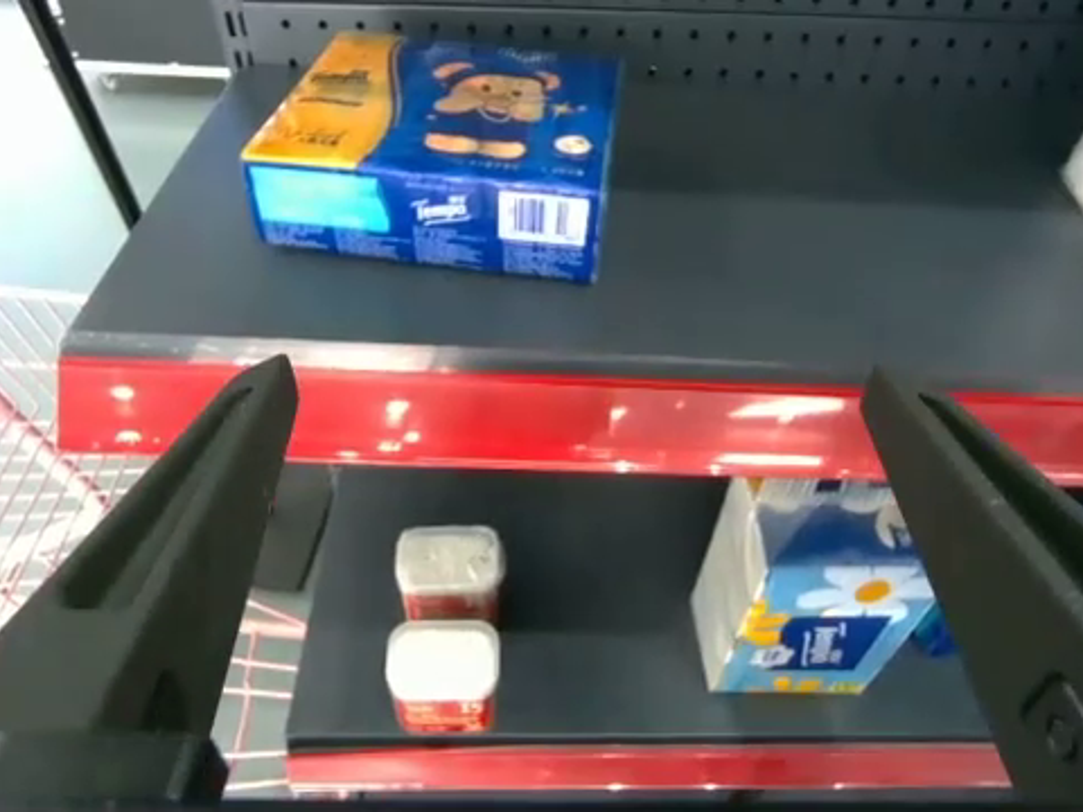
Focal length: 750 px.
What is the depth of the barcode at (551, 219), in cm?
32.5
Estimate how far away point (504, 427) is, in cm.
30.6
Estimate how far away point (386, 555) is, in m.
0.741
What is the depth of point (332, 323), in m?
0.321
